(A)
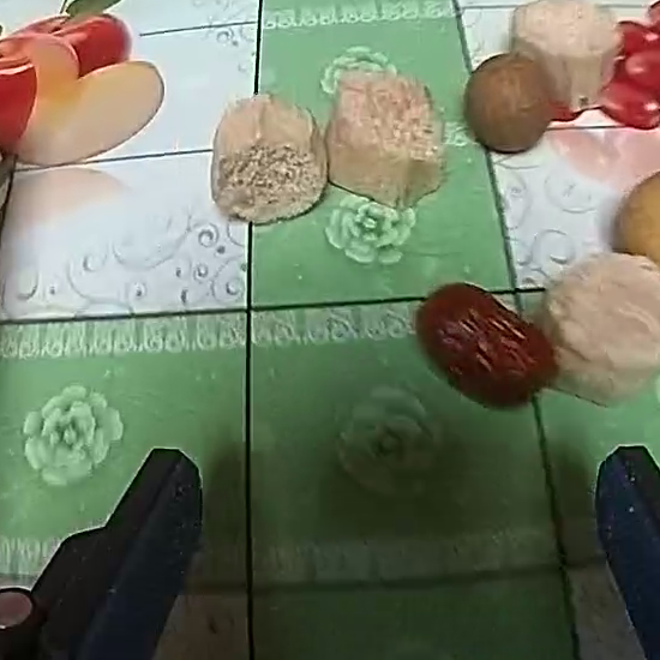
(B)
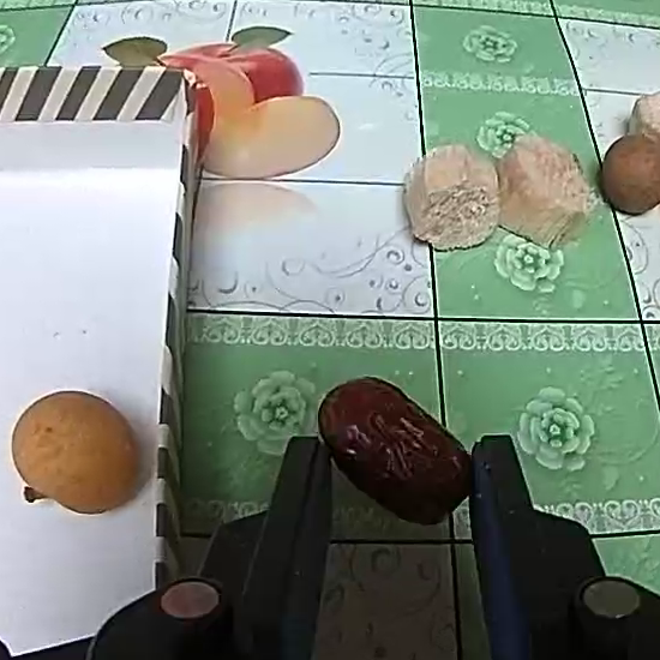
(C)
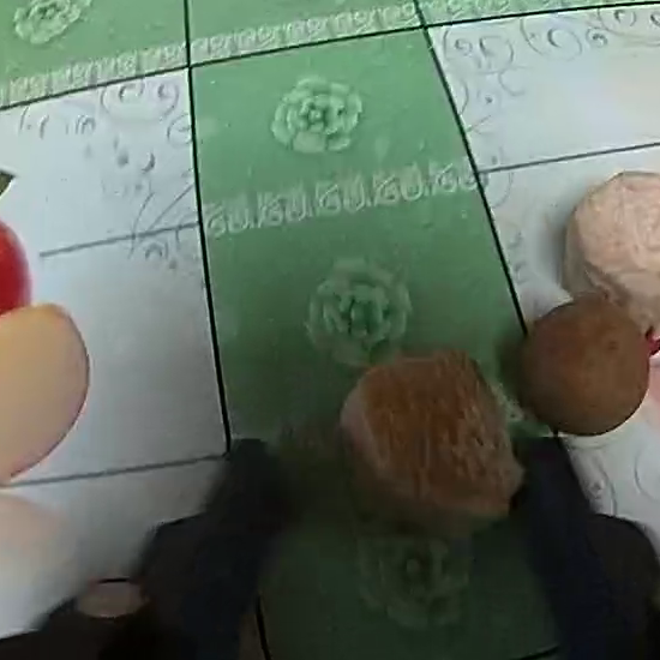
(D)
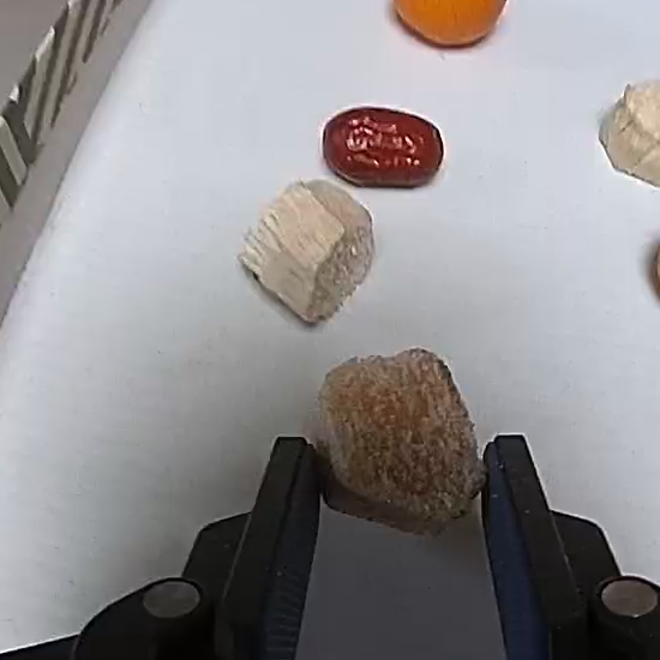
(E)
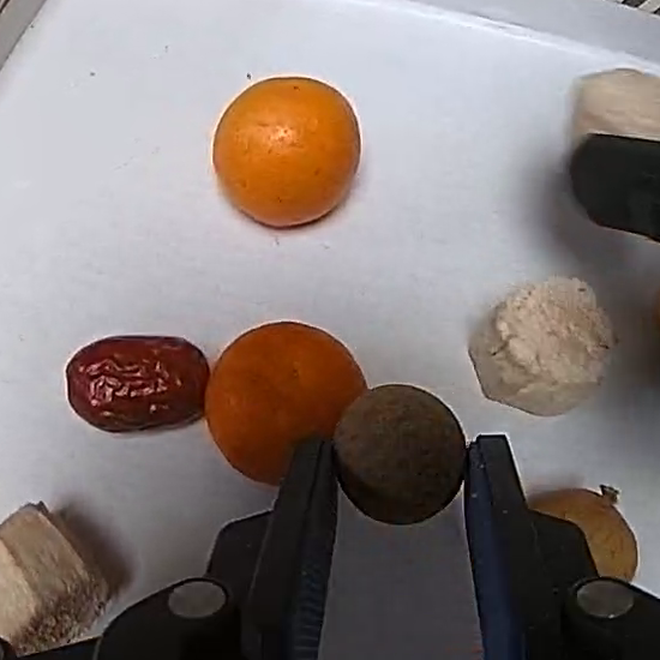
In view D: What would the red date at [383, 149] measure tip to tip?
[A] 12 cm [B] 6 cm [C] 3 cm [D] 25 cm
C

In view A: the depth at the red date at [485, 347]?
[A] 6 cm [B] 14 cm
B

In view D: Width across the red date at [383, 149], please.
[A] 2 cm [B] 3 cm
A

